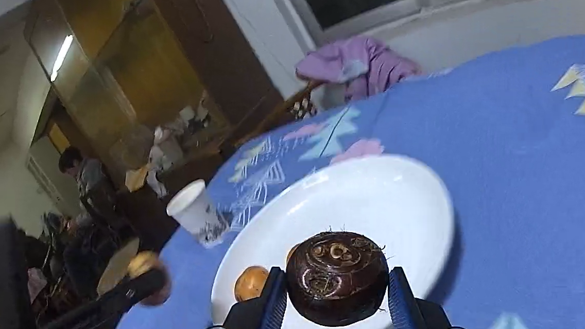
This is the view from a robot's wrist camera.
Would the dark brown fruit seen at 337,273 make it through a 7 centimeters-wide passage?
yes
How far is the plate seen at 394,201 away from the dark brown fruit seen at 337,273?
about 21.8 centimeters
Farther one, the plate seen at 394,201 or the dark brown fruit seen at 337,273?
the plate
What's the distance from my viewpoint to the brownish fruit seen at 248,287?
about 27.9 centimeters
